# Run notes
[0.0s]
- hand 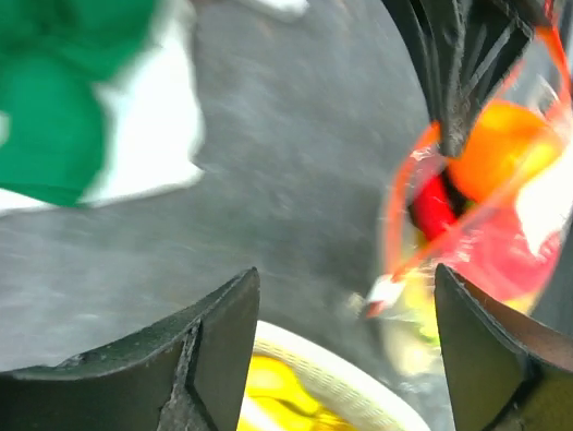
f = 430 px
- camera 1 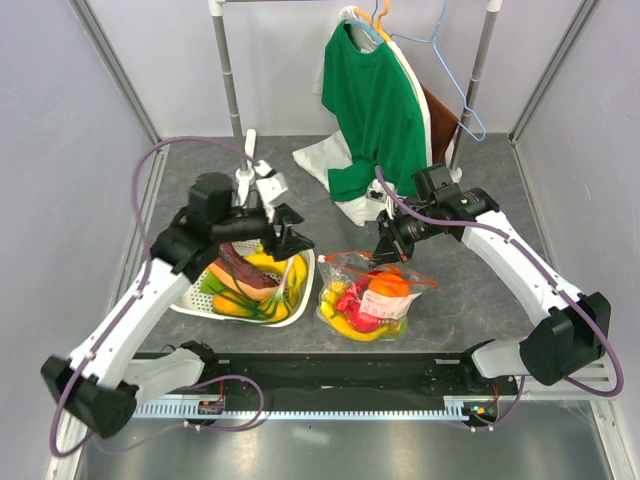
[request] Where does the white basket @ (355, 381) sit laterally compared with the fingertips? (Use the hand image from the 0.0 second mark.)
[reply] 0.006 m right
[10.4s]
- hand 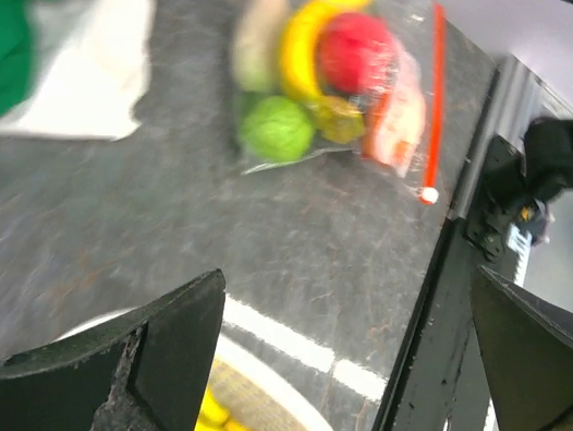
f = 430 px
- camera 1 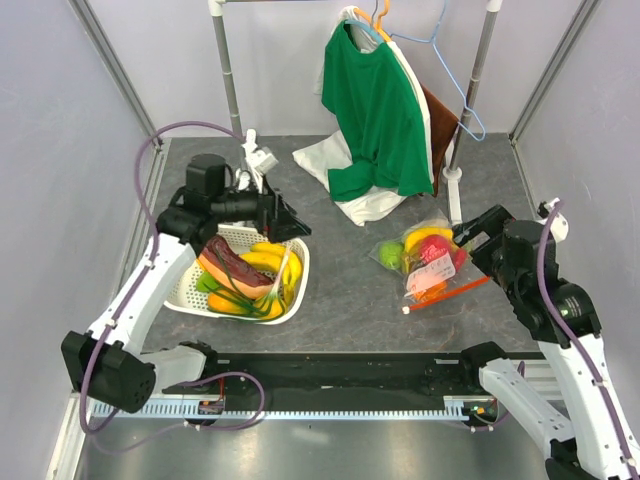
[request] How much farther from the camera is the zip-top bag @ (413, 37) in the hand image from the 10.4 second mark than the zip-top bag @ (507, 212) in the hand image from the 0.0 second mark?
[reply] 0.228 m
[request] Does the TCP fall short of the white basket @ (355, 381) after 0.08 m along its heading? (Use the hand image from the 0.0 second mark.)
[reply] No
